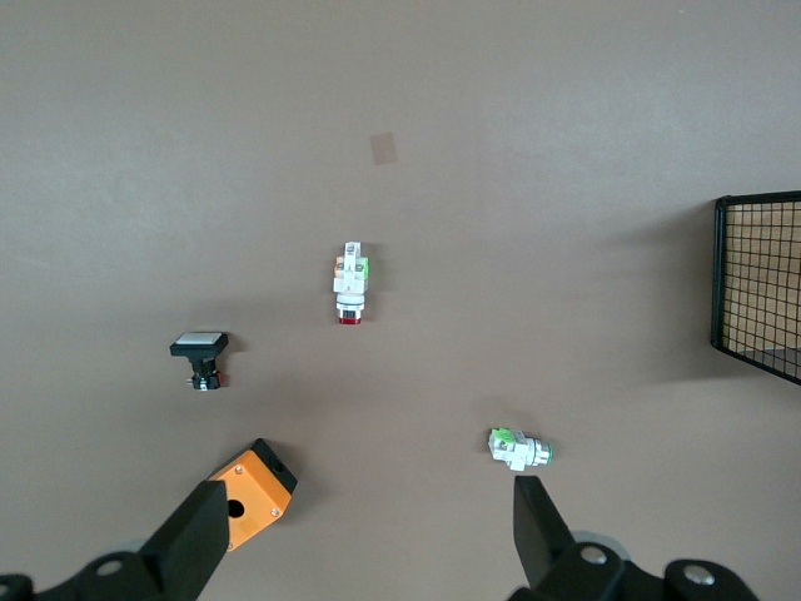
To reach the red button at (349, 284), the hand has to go left.
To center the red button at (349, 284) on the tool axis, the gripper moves 4.4 centimetres left and 5.5 centimetres up.
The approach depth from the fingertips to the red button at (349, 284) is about 32.0 centimetres.
